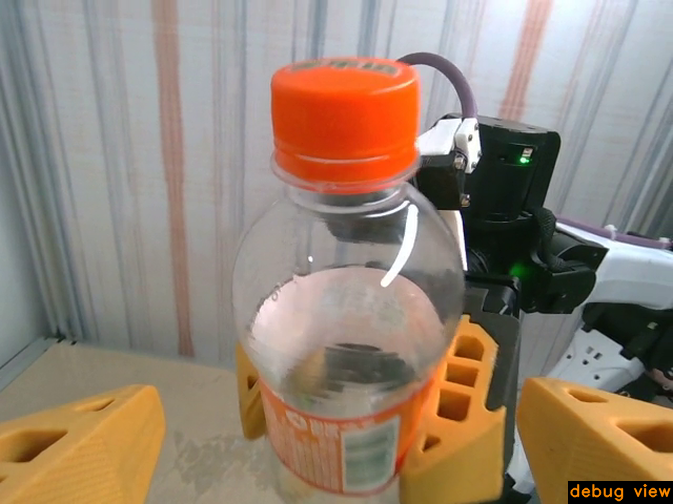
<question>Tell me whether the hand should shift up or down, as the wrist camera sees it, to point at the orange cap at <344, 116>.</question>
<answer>up</answer>
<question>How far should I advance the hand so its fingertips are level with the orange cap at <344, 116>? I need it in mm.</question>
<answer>about 8 millimetres</answer>
